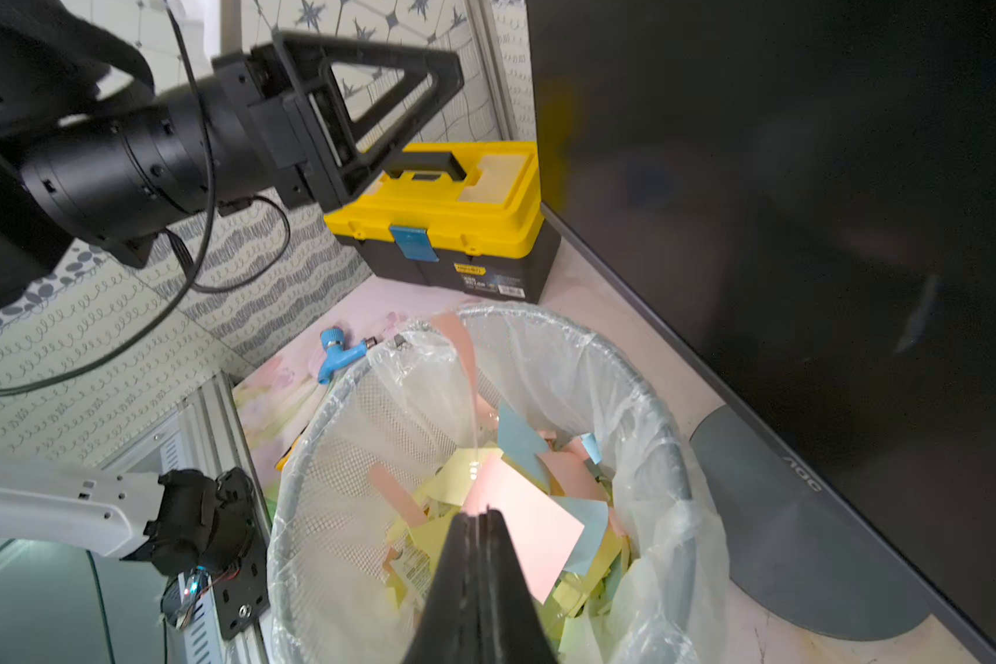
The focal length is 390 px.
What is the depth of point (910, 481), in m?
0.18
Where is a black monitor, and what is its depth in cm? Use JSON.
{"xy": [787, 122], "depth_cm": 16.4}
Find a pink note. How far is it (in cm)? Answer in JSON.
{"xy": [386, 484], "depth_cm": 31.4}
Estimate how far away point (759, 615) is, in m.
0.35
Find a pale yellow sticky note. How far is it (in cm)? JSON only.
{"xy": [449, 486], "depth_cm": 34.1}
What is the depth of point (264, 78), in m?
0.17
